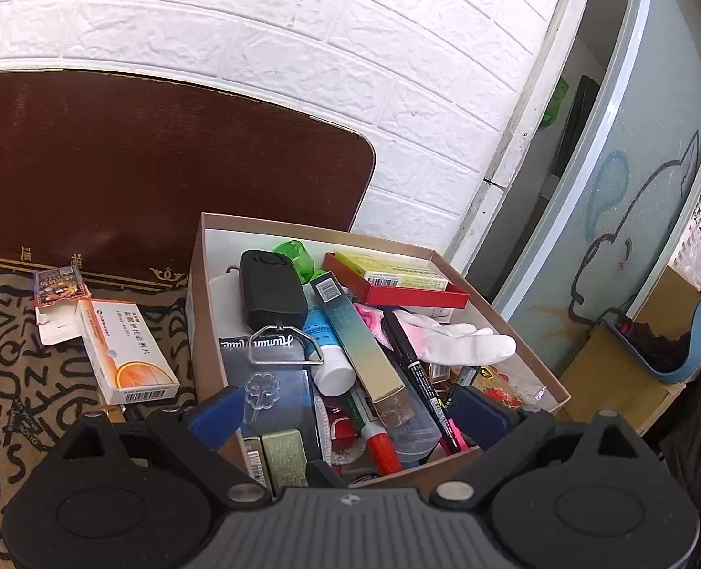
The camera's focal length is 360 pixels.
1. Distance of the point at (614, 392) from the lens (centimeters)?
73.6 cm
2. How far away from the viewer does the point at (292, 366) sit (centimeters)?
22.5 cm
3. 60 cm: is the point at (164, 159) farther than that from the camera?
no
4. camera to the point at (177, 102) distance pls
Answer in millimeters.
281 mm
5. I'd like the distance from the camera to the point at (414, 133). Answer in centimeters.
43.2 cm
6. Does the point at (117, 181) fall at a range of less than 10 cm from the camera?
no
